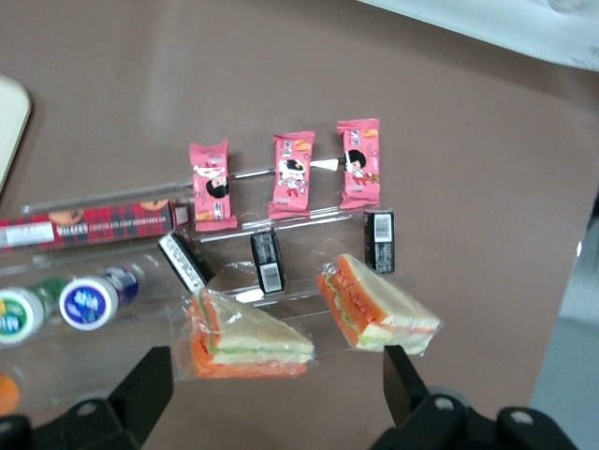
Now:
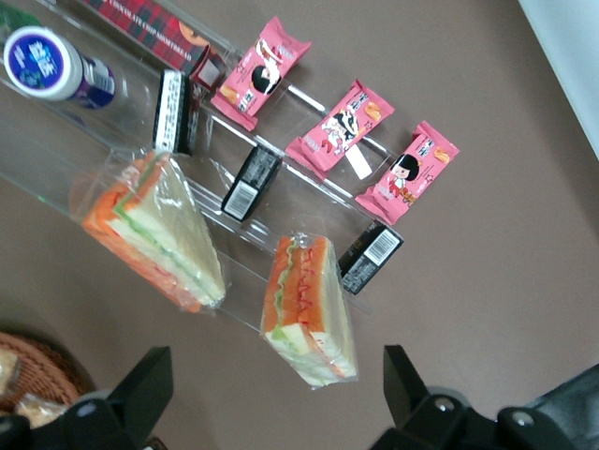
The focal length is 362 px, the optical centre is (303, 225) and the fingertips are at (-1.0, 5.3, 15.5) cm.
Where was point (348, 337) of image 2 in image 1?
[412, 303]
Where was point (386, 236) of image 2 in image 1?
[379, 219]
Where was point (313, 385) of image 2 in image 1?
[419, 353]
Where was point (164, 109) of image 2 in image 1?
[177, 264]
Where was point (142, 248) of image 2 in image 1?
[242, 360]
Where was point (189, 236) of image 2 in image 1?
[261, 328]
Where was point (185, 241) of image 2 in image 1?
[261, 333]
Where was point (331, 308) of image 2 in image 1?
[382, 296]
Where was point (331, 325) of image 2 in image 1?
[391, 307]
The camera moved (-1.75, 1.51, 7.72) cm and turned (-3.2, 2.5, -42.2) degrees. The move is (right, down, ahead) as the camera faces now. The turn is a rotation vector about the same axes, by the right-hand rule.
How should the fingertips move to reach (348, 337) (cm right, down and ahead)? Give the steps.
In image 1: (412, 303)
Lens distortion: small
Corrected for the turn = (412, 303) rotated by (3.2, -2.5, 42.2) degrees = (323, 329)
Disparity in x = 323 - 348 = -25 px
Pixels from centre = 323 - 303 = 20 px
Depth = (focal length × move right - pixels from centre × move ahead) / disparity = (362 × (-1.75) - 20 × 7.72) / (-25) = (-633.5 - 154.4) / (-25) = -787.9 / (-25) = 31.5 cm
Right of the camera = (x - centre x) × depth / focal length = (348 - 303) × 31.5 / 362 = 3.9 cm
Down from the camera = (y - centre y) × depth / focal length = (337 - 225) × 31.5 / 362 = 9.7 cm
Offset = (right, down, depth) - fingertips = (3.9, 9.7, 31.5) - (-1.0, 5.3, 15.5) = (4.9, 4.4, 16.0) cm
Between the fingers? no
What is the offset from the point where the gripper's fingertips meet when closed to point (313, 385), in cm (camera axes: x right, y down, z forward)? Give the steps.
In image 1: (419, 353)
Lens distortion: small
Corrected for the turn = (419, 353) rotated by (3.2, -2.5, 42.2) degrees = (296, 369)
Disparity in x = 296 - 313 = -17 px
Pixels from centre = 296 - 303 = -7 px
Depth = (focal length × move right - pixels from centre × move ahead) / disparity = (362 × (-1.75) - (-7) × 7.72) / (-17) = (-633.5 - (-54.04)) / (-17) = -579.46 / (-17) = 34.1 cm
Right of the camera = (x - centre x) × depth / focal length = (313 - 303) × 34.1 / 362 = 0.9 cm
Down from the camera = (y - centre y) × depth / focal length = (385 - 225) × 34.1 / 362 = 15.1 cm
Offset = (right, down, depth) - fingertips = (0.9, 15.1, 34.1) - (-1.0, 5.3, 15.5) = (1.9, 9.8, 18.6) cm
Between the fingers? no
